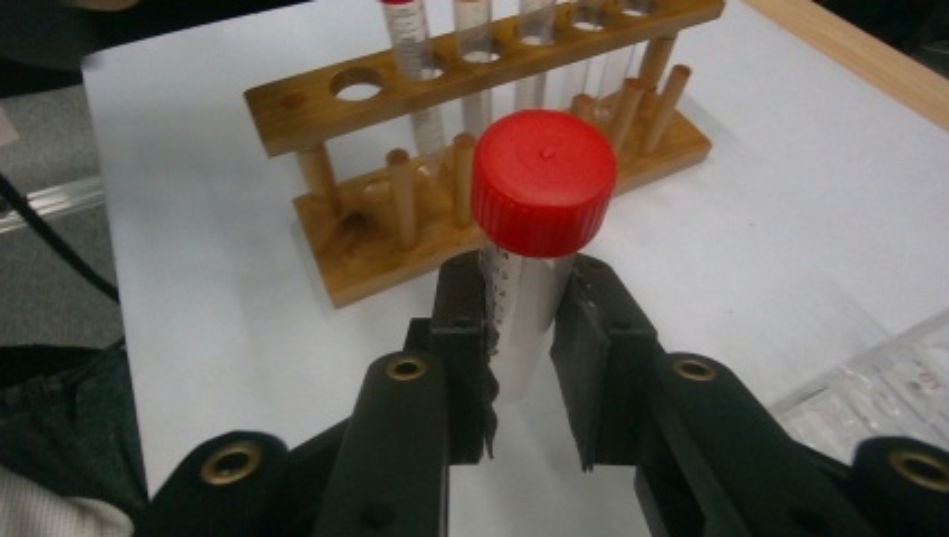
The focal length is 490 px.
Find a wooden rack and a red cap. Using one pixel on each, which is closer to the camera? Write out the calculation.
Wooden rack: at (370, 218), depth ~ 25.6 cm
Red cap: at (545, 162), depth ~ 5.6 cm
Compare the depths: 5.6 < 25.6
Answer: red cap
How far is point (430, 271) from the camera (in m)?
0.26
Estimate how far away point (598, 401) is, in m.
0.08
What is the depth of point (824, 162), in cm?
30.7
